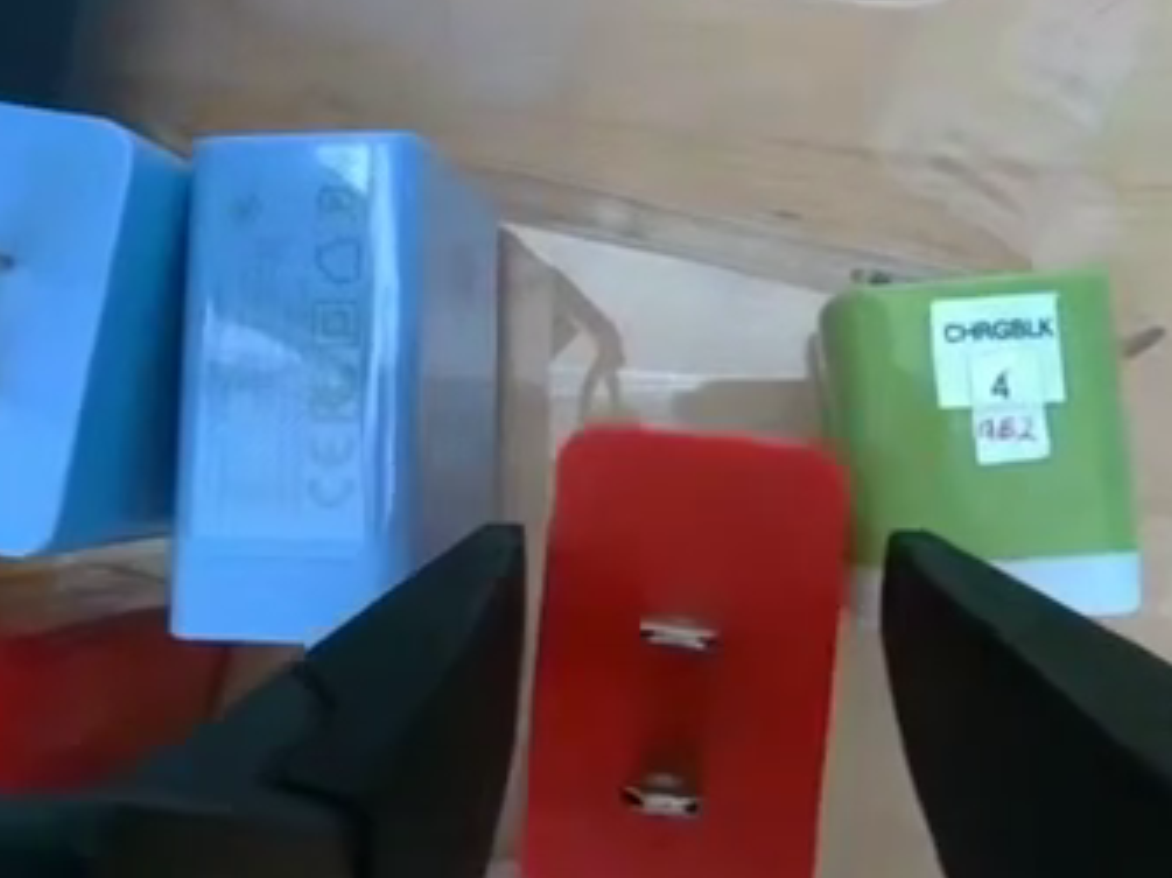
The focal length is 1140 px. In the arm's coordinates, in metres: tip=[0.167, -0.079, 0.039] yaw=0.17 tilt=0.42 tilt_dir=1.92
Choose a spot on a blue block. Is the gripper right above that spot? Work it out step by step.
Blue block: at (341, 383)
Spot straight below the gripper: (699, 576)
Offset right in the image ≈ -0.037 m
Offset up in the image ≈ 0.020 m
Image right, in the arm's axes = (cos(yaw), sin(yaw)) = (cos(0.17), sin(0.17)) = (0.986, 0.169)
Image up, in the arm's axes = (-sin(yaw), cos(yaw)) = (-0.169, 0.986)
Move = offset right × image right + offset up × image up = -0.037 × (0.986, 0.169) + 0.020 × (-0.169, 0.986) = (-0.040, 0.013) m
Goal = tip + move = (0.167, -0.079) + (-0.040, 0.013) = (0.127, -0.066) m
Distance to move = √((-0.040)² + 0.013²) = 0.042 m
Lined up (within 0.02 m)? 0.042 ≥ 0.02, so no
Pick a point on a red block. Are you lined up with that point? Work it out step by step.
Red block: at (697, 547)
Spot straight below the gripper: (699, 576)
Offset right in the image ≈ 0.000 m
Offset up in the image ≈ 0.003 m
Image right, in the arm's axes = (cos(yaw), sin(yaw)) = (cos(0.17), sin(0.17)) = (0.986, 0.169)
Image up, in the arm's axes = (-sin(yaw), cos(yaw)) = (-0.169, 0.986)
Move = offset right × image right + offset up × image up = 0.000 × (0.986, 0.169) + 0.003 × (-0.169, 0.986) = (-0.001, 0.003) m
Goal = tip + move = (0.167, -0.079) + (-0.001, 0.003) = (0.166, -0.076) m
Distance to move = √((-0.001)² + 0.003²) = 0.003 m
Lined up (within 0.02 m)? 0.003 < 0.02, so yes
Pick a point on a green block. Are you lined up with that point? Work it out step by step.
Green block: at (977, 421)
Spot straight below the gripper: (699, 576)
Offset right in the image ≈ 0.031 m
Offset up in the image ≈ 0.016 m
Image right, in the arm's axes = (cos(yaw), sin(yaw)) = (cos(0.17), sin(0.17)) = (0.986, 0.169)
Image up, in the arm's axes = (-sin(yaw), cos(yaw)) = (-0.169, 0.986)
Move = offset right × image right + offset up × image up = 0.031 × (0.986, 0.169) + 0.016 × (-0.169, 0.986) = (0.028, 0.021) m
Goal = tip + move = (0.167, -0.079) + (0.028, 0.021) = (0.195, -0.058) m
Distance to move = √(0.028² + 0.021²) = 0.035 m
Lined up (within 0.02 m)? 0.035 ≥ 0.02, so no
